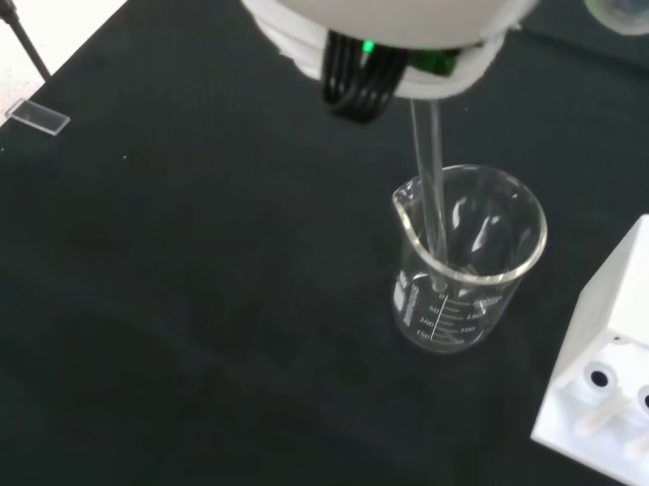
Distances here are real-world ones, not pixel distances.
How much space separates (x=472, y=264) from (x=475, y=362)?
0.191 feet

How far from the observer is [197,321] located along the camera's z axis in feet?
1.248

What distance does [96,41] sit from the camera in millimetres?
510

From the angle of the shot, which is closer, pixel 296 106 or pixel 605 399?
pixel 605 399

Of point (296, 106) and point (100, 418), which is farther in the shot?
point (296, 106)

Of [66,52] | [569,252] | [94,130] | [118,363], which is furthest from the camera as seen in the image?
[66,52]

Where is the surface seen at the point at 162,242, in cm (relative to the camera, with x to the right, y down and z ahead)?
(-10.9, -0.1, 41.0)

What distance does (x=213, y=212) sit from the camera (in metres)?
0.423

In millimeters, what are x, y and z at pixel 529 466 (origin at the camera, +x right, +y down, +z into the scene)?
(109, 120, 336)

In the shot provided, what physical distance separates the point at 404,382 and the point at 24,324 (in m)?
0.231

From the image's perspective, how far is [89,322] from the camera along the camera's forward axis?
380mm

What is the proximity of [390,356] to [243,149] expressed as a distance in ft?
0.617

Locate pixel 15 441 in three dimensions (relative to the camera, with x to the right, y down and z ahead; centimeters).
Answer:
(-17.1, 10.9, 34.3)

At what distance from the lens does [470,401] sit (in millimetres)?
354

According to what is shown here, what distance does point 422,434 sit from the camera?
0.344 m

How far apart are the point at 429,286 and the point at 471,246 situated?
0.064 meters

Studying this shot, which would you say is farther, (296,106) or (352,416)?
(296,106)

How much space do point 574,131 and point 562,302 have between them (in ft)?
0.474

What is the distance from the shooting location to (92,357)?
368mm

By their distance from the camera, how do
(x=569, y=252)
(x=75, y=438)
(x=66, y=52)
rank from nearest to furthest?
(x=75, y=438) → (x=569, y=252) → (x=66, y=52)

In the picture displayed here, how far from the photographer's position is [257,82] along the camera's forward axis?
486 millimetres

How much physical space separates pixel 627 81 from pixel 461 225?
24.0 centimetres

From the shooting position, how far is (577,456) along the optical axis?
0.334 metres
